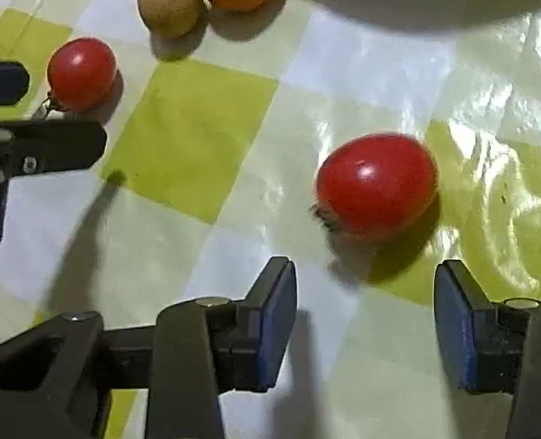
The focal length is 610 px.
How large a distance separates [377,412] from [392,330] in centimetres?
2.5

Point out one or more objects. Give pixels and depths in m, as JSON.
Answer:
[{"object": "larger red tomato", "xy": [376, 187], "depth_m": 0.158}]

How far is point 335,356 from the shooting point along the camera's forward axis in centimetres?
18.2

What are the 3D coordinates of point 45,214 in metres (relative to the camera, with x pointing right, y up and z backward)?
(-0.092, 0.000, -0.240)

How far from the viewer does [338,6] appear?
219 millimetres

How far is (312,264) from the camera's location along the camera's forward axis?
0.637 ft

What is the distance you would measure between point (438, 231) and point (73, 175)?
14.5 cm

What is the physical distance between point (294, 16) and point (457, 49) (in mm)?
66

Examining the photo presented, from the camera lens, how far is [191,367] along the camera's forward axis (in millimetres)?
82

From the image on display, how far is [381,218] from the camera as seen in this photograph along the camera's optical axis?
0.160m

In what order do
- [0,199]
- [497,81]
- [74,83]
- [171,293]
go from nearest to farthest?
[0,199] → [497,81] → [171,293] → [74,83]

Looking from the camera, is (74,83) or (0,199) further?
(74,83)

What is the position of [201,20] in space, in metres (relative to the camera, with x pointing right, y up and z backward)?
(-0.030, 0.081, -0.242)

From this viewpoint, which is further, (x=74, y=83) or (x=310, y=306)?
(x=74, y=83)

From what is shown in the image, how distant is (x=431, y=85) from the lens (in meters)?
0.196

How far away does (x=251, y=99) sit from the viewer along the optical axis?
0.221 meters

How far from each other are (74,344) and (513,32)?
17.2 centimetres

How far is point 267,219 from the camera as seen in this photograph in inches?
8.05
